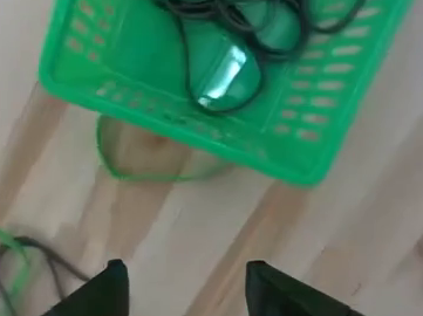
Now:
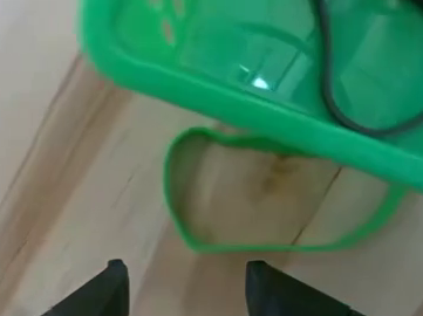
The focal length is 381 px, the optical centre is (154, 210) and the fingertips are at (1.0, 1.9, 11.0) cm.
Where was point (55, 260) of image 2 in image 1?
[36, 188]
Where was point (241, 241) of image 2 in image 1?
[145, 175]
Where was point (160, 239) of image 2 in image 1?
[96, 171]
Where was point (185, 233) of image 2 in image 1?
[111, 169]
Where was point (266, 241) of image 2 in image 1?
[160, 175]
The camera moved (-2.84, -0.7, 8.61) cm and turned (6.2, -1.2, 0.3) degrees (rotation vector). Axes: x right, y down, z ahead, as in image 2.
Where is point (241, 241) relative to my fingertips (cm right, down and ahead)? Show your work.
In image 1: (145, 175)
Lens distortion: small
With the camera's turn undone = (145, 175) rotated by (-6.2, 1.2, -0.3) degrees = (153, 216)
Parallax in x = 153 − 241 = -88 px
Pixels from centre = 153 − 154 = -1 px
Depth = (focal length × move right − pixels from centre × move ahead) / parallax = (381 × (-2.84) − (-1) × 8.61) / (-88) = (-1082.04 − (-8.61)) / (-88) = -1073.43 / (-88) = 12.2 cm
Right of the camera = (x − centre x) × depth / focal length = (241 − 154) × 12.2 / 381 = 2.8 cm
Down from the camera = (y − centre y) × depth / focal length = (241 − 210) × 12.2 / 381 = 1.0 cm
Offset = (right, down, depth) − fingertips = (2.8, 1.0, 12.2) − (1.0, 1.9, 11.0) = (1.8, -0.9, 1.2) cm
Between the fingers? maybe
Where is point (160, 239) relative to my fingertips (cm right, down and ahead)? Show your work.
In image 1: (96, 171)
Lens distortion: small
With the camera's turn undone = (96, 171) rotated by (-6.2, 1.2, -0.3) degrees = (104, 213)
Parallax in x = 104 − 160 = -56 px
Pixels from centre = 104 − 154 = -50 px
Depth = (focal length × move right − pixels from centre × move ahead) / parallax = (381 × (-2.84) − (-50) × 8.61) / (-56) = (-1082.04 − (-430.5)) / (-56) = -651.54 / (-56) = 11.6 cm
Right of the camera = (x − centre x) × depth / focal length = (160 − 154) × 11.6 / 381 = 0.2 cm
Down from the camera = (y − centre y) × depth / focal length = (239 − 210) × 11.6 / 381 = 0.9 cm
Offset = (right, down, depth) − fingertips = (0.2, 0.9, 11.6) − (1.0, 1.9, 11.0) = (-0.8, -1.0, 0.6) cm
Between the fingers? maybe
